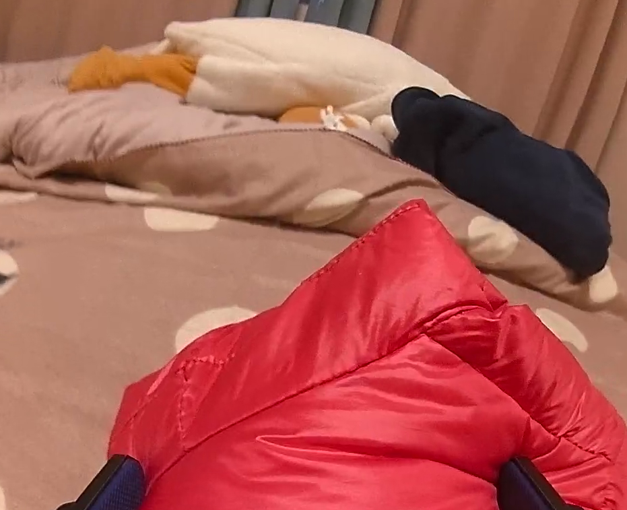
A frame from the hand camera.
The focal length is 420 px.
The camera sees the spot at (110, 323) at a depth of 226 mm.
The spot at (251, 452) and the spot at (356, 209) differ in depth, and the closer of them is the spot at (251, 452).
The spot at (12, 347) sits 185 mm from the camera.
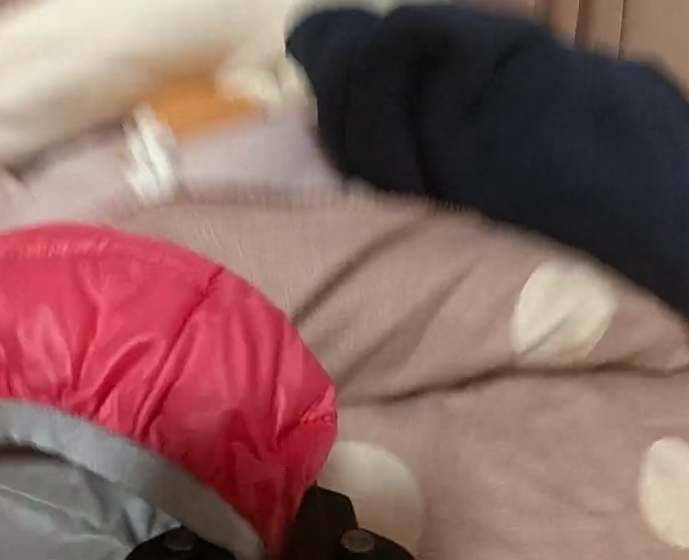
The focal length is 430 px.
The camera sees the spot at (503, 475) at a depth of 166 mm.
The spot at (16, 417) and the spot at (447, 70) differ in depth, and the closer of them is the spot at (16, 417).
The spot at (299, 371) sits 105 mm from the camera.
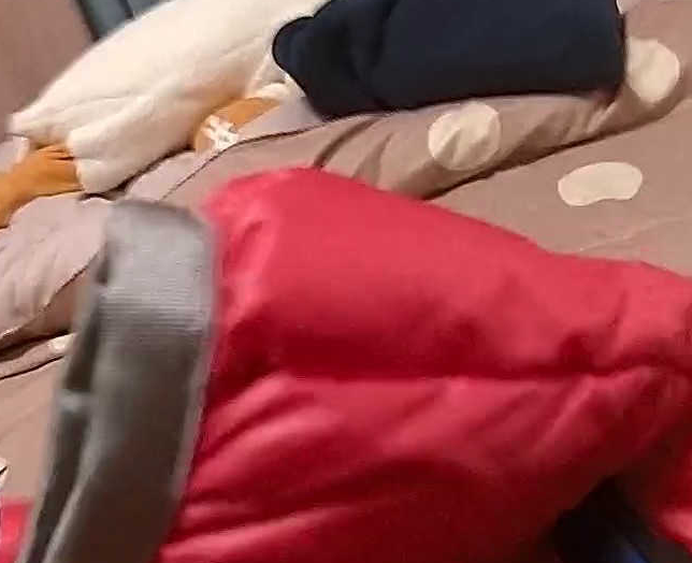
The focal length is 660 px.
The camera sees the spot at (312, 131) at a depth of 555 mm.
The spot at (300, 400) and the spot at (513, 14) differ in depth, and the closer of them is the spot at (300, 400).
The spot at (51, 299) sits 543 mm from the camera.
